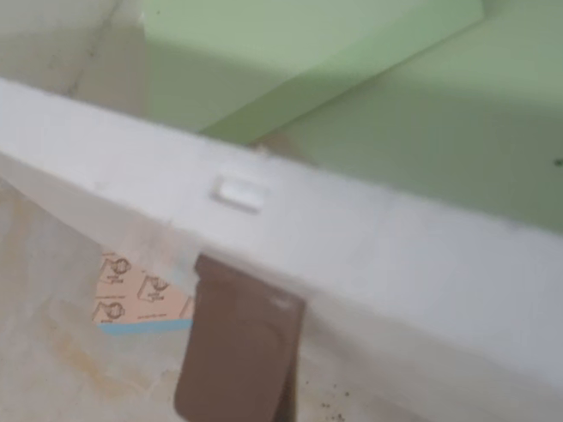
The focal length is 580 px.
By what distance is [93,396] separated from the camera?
0.246m

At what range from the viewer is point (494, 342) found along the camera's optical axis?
0.229 feet

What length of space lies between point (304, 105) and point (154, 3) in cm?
5.9

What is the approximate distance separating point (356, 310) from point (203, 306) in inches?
1.07

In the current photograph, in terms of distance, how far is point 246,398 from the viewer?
96 mm

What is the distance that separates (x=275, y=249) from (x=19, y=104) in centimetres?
6.4

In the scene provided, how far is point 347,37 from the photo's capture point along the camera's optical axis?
0.146 meters

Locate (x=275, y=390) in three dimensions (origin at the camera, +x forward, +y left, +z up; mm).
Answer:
(92, 1, -26)

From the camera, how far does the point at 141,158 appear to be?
0.312ft

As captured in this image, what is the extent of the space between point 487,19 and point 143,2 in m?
0.090

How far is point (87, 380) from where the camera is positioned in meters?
0.251

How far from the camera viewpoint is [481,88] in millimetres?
139

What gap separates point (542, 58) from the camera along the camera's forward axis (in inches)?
5.40

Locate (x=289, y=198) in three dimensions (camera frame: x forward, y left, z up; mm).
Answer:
(84, 0, 1)

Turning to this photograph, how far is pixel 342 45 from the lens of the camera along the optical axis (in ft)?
0.477

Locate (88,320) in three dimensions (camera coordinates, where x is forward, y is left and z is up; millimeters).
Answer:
(266, 92, -48)

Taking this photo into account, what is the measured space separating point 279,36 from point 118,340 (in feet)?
0.511

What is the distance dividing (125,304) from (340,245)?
199mm
